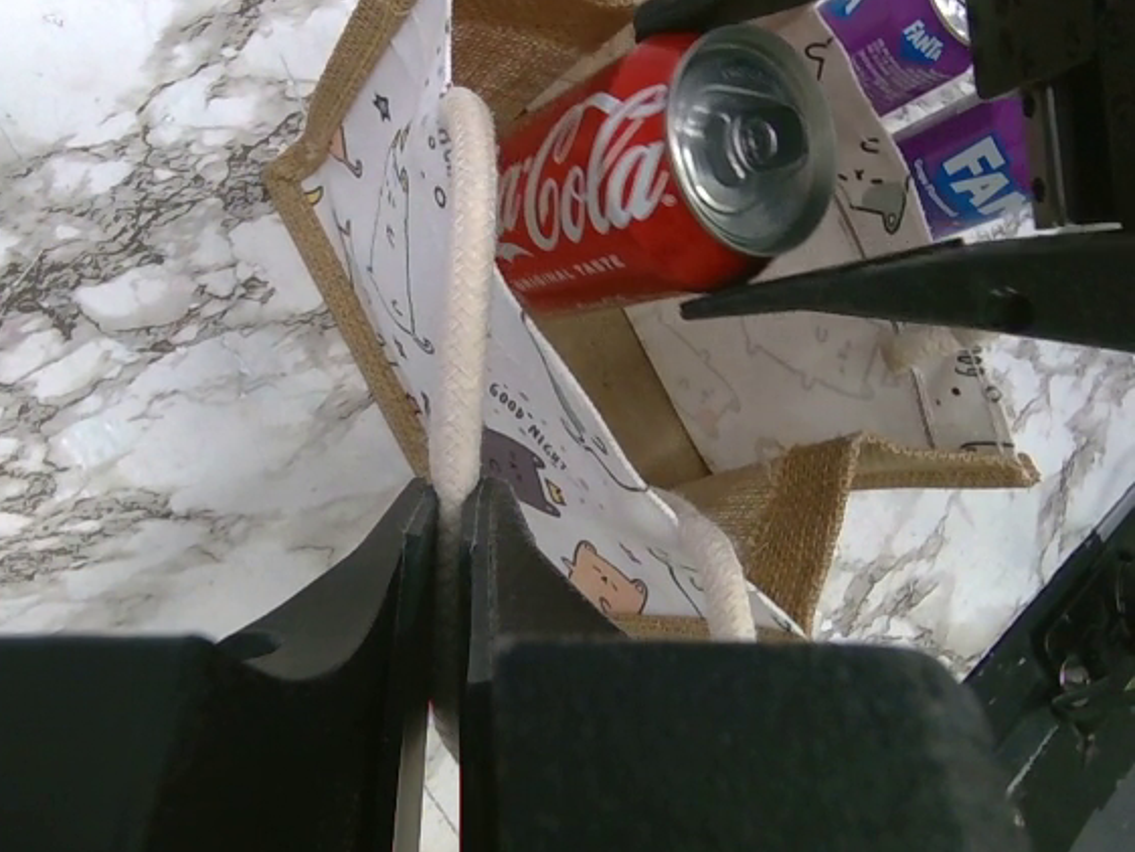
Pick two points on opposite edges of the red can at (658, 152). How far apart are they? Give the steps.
Real size ≈ 5.8 cm
Opposite edges: (643, 43), (679, 291)
Size in pixels = √((679 - 643)² + (291 - 43)²) = 251 px
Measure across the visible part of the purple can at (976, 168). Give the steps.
Real size ≈ 5.6 cm
Opposite edges: (955, 112), (995, 217)
Size in pixels = √((995 - 955)² + (217 - 112)²) = 112 px
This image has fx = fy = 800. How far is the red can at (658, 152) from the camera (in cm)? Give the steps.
Depth = focal length × real size / size in pixels = 800 × 5.8 / 251 = 18.5 cm
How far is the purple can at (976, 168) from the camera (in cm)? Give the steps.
Depth = focal length × real size / size in pixels = 800 × 5.6 / 112 = 40.0 cm
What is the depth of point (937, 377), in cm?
25.5
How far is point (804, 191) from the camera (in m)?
0.191
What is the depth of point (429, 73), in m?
0.193
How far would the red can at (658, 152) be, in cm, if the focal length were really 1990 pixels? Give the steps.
Depth = focal length × real size / size in pixels = 1990 × 5.8 / 251 = 46.0 cm
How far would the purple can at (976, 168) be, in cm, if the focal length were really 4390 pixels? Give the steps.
Depth = focal length × real size / size in pixels = 4390 × 5.6 / 112 = 219.5 cm
